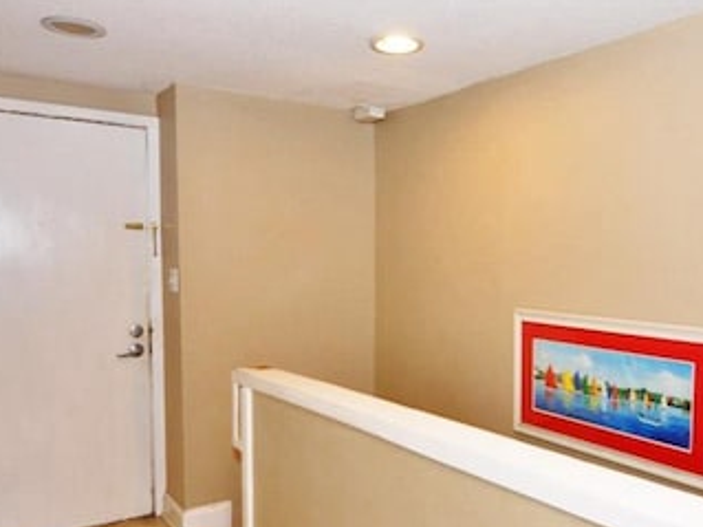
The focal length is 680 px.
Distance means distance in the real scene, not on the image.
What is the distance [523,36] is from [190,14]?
1.14 m

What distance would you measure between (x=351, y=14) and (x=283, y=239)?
1559mm

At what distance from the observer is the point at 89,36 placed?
2.80m

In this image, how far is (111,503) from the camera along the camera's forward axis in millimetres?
3657

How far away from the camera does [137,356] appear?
3.70m

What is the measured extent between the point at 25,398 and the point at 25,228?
788mm

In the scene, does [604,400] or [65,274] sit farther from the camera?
[65,274]

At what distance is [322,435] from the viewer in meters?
2.14

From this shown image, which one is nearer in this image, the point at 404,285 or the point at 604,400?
the point at 604,400

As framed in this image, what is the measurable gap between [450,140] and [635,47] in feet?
3.76

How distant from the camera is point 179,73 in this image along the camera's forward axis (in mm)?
3303

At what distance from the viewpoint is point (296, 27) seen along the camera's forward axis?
100 inches

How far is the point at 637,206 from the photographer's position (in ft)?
7.57

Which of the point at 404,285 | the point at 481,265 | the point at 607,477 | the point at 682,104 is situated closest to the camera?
the point at 607,477

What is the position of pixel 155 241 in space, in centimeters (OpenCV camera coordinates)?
(-95, -10, 372)

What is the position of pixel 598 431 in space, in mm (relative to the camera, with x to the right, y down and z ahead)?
(930, 632, 2432)

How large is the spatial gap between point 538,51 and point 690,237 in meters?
0.97

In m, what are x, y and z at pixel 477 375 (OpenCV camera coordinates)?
(0.59, 0.53, 3.13)

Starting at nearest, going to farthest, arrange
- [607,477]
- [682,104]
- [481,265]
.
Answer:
[607,477]
[682,104]
[481,265]

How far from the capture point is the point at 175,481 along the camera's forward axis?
361 cm

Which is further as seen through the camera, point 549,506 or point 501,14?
point 501,14

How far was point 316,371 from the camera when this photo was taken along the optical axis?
3.78 m

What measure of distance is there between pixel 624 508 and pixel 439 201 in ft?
7.94
